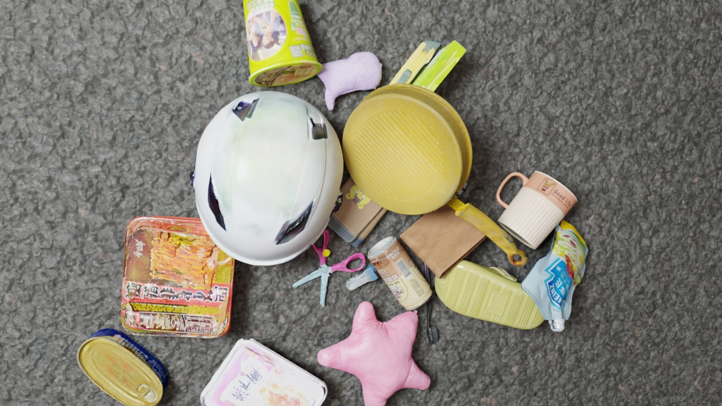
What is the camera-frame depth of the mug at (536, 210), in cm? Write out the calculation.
Opposite edges: (554, 178), (508, 233)
Actual size across the view ~ 11.9 cm
Size in the image = sqrt((554 - 508)**2 + (233 - 178)**2) = 72 px
Focal length ~ 520 px
Depth = focal length * actual size / size in the image = 520 * 11.9 / 72 = 85.9 cm
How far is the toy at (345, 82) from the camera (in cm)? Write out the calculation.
Opposite edges: (324, 85), (382, 65)
Actual size across the view ~ 9.7 cm
Size in the image = sqrt((382 - 324)**2 + (85 - 65)**2) = 61 px
Depth = focal length * actual size / size in the image = 520 * 9.7 / 61 = 82.7 cm
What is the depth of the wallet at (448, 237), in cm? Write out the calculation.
Opposite edges: (424, 262), (468, 222)
Actual size across the view ~ 9.9 cm
Size in the image = sqrt((468 - 424)**2 + (262 - 222)**2) = 59 px
Depth = focal length * actual size / size in the image = 520 * 9.9 / 59 = 87.3 cm
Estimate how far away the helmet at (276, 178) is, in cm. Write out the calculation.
Opposite edges: (266, 91), (266, 265)
Actual size across the view ~ 24.9 cm
Size in the image = 265 - 91 = 174 px
Depth = focal length * actual size / size in the image = 520 * 24.9 / 174 = 74.4 cm
